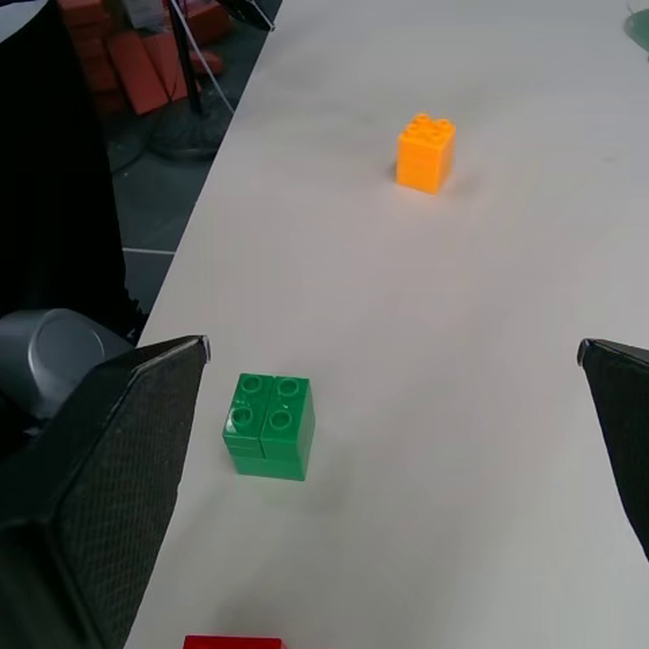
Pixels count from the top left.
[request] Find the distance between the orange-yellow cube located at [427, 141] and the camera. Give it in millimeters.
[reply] About 345 millimeters
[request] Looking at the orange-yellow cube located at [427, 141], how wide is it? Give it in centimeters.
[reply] About 3.8 centimeters
